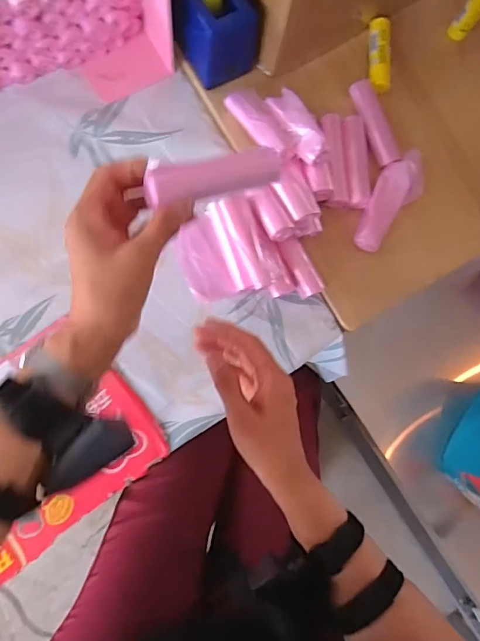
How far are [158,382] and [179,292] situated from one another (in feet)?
0.375

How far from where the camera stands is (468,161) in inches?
25.16

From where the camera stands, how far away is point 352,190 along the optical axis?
1.953 feet

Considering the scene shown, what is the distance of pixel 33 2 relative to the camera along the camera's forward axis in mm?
514

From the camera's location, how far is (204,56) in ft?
1.848

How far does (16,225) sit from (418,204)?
1.726 feet

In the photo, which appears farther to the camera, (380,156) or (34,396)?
(380,156)

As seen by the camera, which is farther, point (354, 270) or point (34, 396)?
point (354, 270)

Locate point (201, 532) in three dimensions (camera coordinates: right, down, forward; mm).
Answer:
(-47, 256, 558)

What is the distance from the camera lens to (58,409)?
324 mm

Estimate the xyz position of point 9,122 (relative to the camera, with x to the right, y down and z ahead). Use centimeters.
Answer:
(-29.4, -25.3, 59.1)

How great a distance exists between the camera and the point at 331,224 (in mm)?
622

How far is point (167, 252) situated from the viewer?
585 millimetres

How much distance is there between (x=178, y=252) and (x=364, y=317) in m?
0.251

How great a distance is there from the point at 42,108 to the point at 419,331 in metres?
0.643

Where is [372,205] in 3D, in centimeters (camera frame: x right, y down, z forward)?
(16.9, -14.7, 59.3)

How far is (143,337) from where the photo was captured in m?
0.565

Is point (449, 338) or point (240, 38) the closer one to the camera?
point (240, 38)

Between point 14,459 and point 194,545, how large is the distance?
0.310 meters

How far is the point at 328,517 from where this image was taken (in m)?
0.389

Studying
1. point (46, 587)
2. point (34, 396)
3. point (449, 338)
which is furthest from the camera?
point (46, 587)

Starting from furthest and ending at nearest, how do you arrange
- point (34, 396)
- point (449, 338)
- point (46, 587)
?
point (46, 587)
point (449, 338)
point (34, 396)

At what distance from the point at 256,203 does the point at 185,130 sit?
0.144 meters
